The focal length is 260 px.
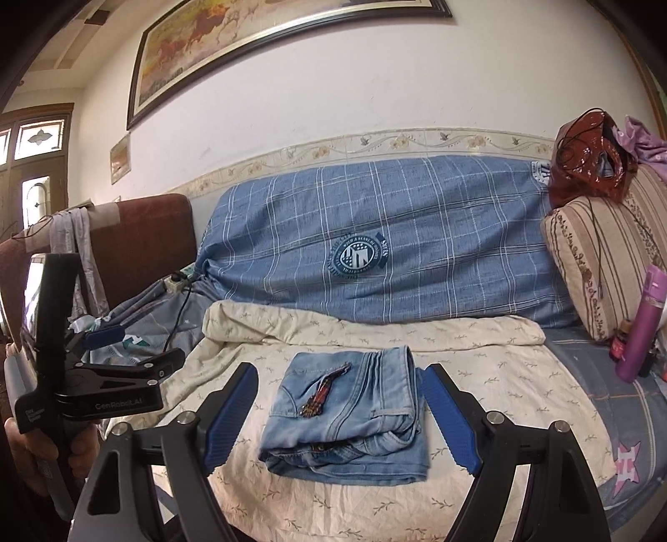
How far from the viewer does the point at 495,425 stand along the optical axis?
7.0 centimetres

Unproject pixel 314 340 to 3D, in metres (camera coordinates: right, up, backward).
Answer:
(-0.056, -0.107, -0.596)

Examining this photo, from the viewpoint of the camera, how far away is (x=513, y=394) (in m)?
0.31

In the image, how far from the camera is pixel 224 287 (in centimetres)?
73.3

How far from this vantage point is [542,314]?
0.49 metres

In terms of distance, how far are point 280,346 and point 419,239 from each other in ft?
1.42

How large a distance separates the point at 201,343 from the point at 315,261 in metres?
0.36

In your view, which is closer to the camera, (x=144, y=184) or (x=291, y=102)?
(x=291, y=102)

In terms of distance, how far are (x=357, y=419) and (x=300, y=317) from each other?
0.39 metres

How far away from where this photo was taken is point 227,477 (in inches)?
10.22

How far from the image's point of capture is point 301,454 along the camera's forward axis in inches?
10.44

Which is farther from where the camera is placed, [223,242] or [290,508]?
[223,242]

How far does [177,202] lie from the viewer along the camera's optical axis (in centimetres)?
99.9

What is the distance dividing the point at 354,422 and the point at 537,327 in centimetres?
44.0

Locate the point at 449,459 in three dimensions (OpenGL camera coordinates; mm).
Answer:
(141, -210, -255)

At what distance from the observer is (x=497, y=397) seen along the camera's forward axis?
1.039 feet

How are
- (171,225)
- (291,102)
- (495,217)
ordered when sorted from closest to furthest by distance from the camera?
(495,217) < (291,102) < (171,225)

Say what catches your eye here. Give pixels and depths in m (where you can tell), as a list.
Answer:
- striped cushion [600, 266]
- folded denim pants [345, 412]: 0.299 m
- blue checked cover [396, 246]: 0.625 m
- purple bottle [640, 325]
- shiny red bag [592, 158]
